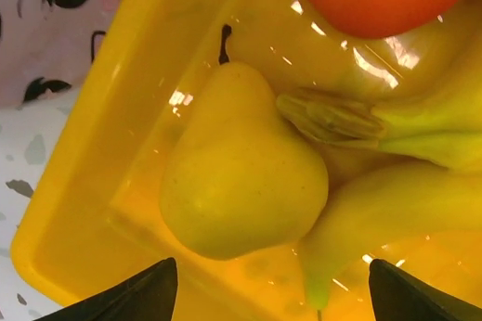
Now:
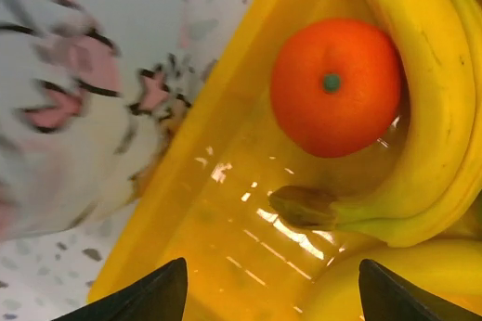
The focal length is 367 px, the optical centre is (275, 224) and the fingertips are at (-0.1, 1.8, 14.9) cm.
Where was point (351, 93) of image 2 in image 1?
out of view
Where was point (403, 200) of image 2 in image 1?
out of view
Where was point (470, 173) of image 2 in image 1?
out of view
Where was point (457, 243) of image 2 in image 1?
out of view
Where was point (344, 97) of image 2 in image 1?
out of view
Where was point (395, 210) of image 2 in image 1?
[480, 115]
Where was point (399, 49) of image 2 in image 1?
out of view
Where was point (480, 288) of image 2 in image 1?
out of view
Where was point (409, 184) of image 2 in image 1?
out of view
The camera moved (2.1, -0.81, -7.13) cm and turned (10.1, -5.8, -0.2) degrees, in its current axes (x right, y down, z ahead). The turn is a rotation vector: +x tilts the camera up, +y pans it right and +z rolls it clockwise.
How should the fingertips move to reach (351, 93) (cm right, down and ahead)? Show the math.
Same point in image 1: out of view, so can't triangulate
Estimated depth: about 18.8 cm
Right of the camera = (x - centre x) * depth / focal length = (351 - 275) * 18.8 / 367 = 3.9 cm
Down from the camera = (y - centre y) * depth / focal length = (93 - 224) * 18.8 / 367 = -6.7 cm
From the fingertips = (right, down, depth) - fingertips = (3.9, -6.7, 18.8) - (-0.1, 1.8, 14.9) = (4.0, -8.5, 3.9) cm
Between the fingers? no
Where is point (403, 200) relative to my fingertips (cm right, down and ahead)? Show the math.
Same point in image 1: out of view, so can't triangulate
Estimated depth: about 19.3 cm
Right of the camera = (x - centre x) * depth / focal length = (403 - 275) * 19.3 / 367 = 6.7 cm
Down from the camera = (y - centre y) * depth / focal length = (200 - 224) * 19.3 / 367 = -1.3 cm
From the fingertips = (right, down, depth) - fingertips = (6.7, -1.3, 19.3) - (-0.1, 1.8, 14.9) = (6.8, -3.1, 4.4) cm
Between the fingers? no
